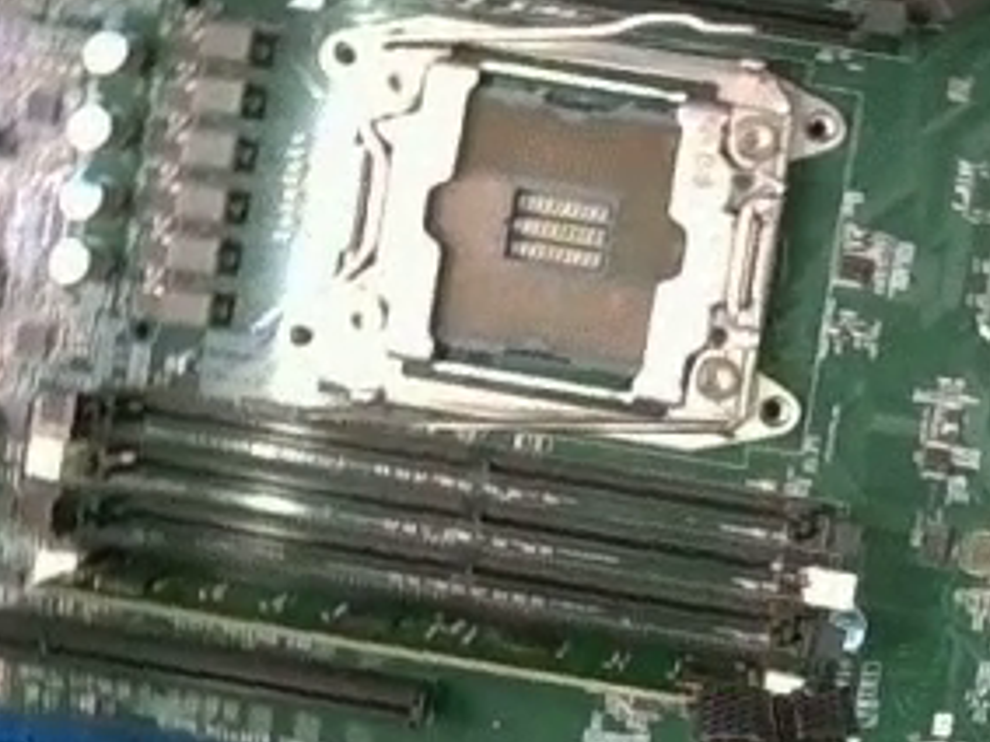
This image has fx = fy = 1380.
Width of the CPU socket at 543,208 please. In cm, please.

9.2 cm

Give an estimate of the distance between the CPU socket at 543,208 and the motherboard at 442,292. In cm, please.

2.6 cm

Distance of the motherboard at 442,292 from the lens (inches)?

10.6 in

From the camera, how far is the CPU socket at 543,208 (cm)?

27.0 cm

